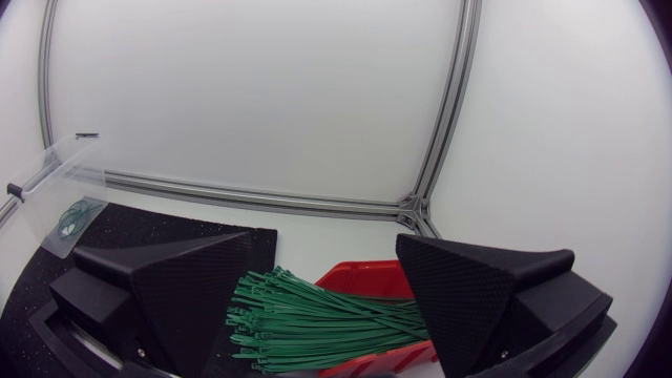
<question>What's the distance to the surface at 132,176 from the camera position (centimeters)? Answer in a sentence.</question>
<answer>The distance between the lens and the surface at 132,176 is 52.7 cm.</answer>
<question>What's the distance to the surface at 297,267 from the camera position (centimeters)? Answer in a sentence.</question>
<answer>The distance between the lens and the surface at 297,267 is 43.6 cm.</answer>
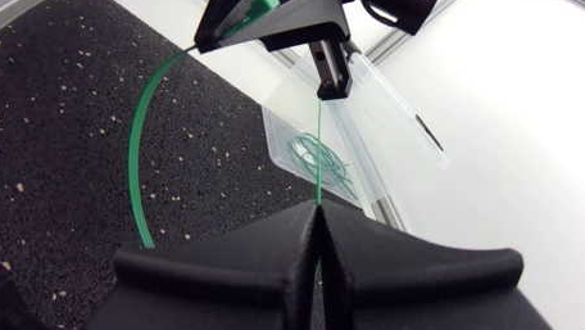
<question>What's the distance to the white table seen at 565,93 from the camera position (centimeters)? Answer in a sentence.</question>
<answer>The distance between the lens and the white table seen at 565,93 is 38.9 cm.</answer>
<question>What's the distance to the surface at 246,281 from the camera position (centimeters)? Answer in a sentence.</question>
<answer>The distance between the lens and the surface at 246,281 is 3.8 cm.</answer>
